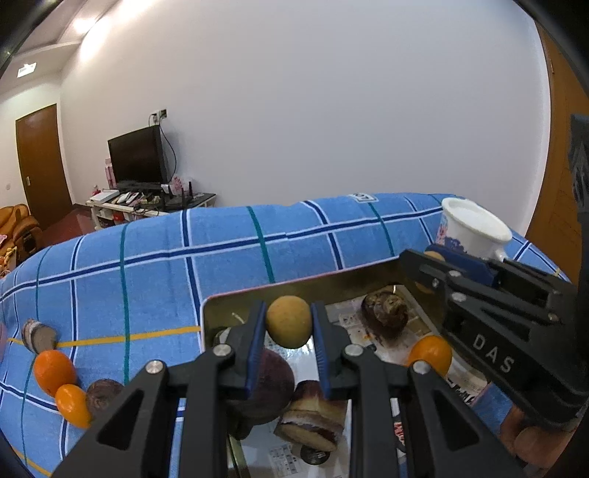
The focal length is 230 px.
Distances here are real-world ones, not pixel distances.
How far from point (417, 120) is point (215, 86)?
3.779 ft

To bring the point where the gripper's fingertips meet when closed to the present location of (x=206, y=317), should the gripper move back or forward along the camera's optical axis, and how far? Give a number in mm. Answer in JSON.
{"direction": "forward", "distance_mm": 20}

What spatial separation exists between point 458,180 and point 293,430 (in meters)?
1.257

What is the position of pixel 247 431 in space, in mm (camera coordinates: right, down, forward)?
(-27, 119, 112)

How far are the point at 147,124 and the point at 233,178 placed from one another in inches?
37.55

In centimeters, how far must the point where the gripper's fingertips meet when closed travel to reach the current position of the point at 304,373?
6.3

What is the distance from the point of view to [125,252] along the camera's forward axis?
0.198 meters

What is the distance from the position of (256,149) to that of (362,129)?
60.3 centimetres

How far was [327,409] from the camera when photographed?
10.0 centimetres

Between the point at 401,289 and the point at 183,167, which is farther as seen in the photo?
the point at 183,167

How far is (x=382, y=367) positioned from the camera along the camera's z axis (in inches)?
2.61

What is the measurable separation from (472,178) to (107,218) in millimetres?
2728

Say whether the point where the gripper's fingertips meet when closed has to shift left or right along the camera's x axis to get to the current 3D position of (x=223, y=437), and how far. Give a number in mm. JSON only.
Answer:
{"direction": "left", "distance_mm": 19}

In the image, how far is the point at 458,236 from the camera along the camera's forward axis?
185 mm

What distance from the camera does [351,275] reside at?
0.194 m

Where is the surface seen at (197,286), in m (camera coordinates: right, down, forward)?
(-0.089, 0.034, 0.206)

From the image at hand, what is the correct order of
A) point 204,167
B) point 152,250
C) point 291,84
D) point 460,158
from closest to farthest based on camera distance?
point 152,250, point 460,158, point 291,84, point 204,167

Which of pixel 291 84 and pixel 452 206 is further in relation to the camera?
pixel 291 84

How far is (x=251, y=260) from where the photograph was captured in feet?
0.738

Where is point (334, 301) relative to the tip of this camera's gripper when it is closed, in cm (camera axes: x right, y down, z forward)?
(4.5, 1.3, 7.9)

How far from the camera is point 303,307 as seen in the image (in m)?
0.108

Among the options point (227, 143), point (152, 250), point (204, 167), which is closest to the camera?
point (152, 250)

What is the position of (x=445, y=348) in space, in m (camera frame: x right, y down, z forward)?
(0.117, 0.072, 0.125)

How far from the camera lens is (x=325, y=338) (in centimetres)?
8.6

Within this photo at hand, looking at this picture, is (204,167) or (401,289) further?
(204,167)

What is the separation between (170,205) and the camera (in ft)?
3.962

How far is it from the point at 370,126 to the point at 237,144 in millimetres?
761
